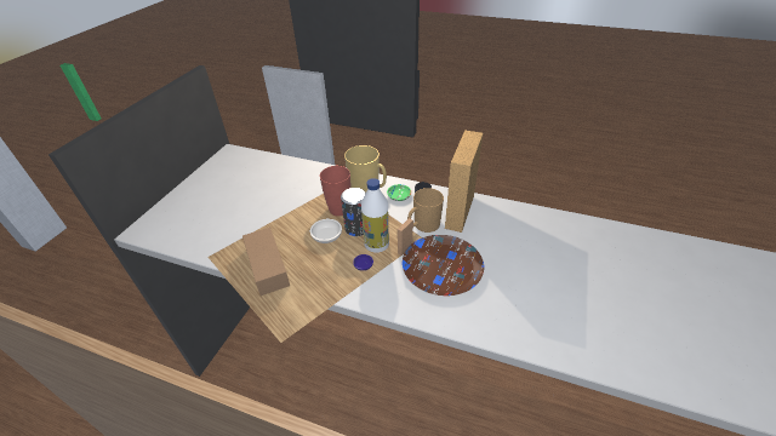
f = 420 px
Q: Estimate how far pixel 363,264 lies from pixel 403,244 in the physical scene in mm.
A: 113
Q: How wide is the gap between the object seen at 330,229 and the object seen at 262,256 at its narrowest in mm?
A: 92
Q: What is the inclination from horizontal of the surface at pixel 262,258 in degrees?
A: 0
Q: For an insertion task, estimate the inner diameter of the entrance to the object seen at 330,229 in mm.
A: 76
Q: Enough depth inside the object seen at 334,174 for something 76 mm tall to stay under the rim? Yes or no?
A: Yes
